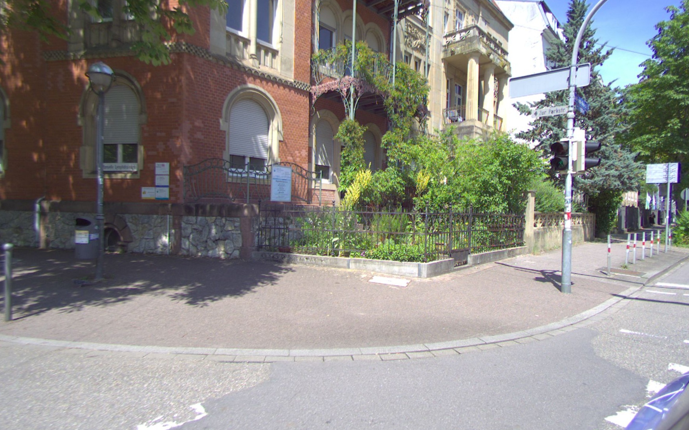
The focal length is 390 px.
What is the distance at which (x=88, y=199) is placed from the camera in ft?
34.8

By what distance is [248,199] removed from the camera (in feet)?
31.0

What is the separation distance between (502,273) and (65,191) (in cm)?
1168

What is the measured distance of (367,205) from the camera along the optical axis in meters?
12.8

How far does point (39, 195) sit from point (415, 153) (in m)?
12.0

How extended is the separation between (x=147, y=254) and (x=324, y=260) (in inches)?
191

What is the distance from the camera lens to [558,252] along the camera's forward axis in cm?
1341

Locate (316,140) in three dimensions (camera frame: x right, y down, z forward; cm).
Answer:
(-101, -260, 1405)

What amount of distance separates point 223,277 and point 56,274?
3.17 meters

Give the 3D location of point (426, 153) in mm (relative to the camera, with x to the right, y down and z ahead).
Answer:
(3057, -2208, 14514)

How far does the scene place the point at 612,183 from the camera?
18.2 metres

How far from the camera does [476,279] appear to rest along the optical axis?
8136mm

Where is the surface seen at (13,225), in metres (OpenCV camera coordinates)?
(-9.51, 0.28, 11.20)

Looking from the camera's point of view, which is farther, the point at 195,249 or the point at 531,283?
the point at 195,249

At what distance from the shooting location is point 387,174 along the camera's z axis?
13.0 m

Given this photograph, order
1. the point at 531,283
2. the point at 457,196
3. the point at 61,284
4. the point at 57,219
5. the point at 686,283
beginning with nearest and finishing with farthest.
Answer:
the point at 61,284 → the point at 531,283 → the point at 686,283 → the point at 57,219 → the point at 457,196

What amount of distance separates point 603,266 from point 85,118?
574 inches

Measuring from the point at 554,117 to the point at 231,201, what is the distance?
631 inches

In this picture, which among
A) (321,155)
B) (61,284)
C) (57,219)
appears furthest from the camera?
(321,155)

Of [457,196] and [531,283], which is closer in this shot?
[531,283]

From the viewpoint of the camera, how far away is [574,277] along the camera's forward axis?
29.2 ft

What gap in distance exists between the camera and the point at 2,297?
19.2 ft
